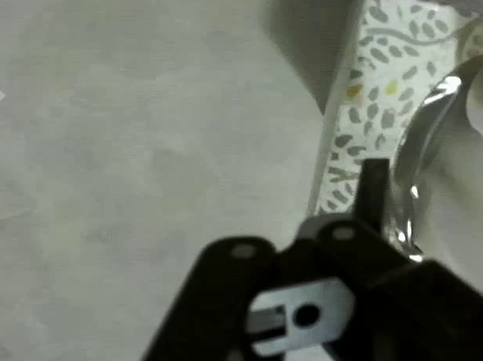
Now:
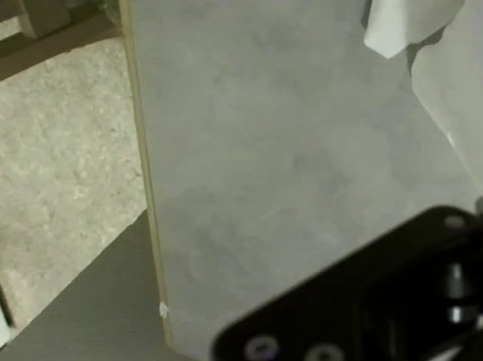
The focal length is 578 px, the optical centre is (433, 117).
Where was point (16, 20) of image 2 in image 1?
out of view
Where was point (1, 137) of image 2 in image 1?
out of view
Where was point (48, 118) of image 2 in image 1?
out of view
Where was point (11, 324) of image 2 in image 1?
out of view
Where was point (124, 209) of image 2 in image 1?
out of view
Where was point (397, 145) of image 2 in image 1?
out of view
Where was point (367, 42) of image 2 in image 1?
out of view
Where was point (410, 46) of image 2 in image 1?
out of view
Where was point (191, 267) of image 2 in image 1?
out of view
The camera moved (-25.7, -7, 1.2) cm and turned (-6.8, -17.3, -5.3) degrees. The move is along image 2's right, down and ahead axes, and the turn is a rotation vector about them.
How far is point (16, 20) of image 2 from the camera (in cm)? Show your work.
Match in image 1: out of view, so can't triangulate
Estimated depth ~ 81.4 cm
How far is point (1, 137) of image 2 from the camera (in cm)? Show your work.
Match in image 1: out of view, so can't triangulate
Estimated depth ~ 201.1 cm
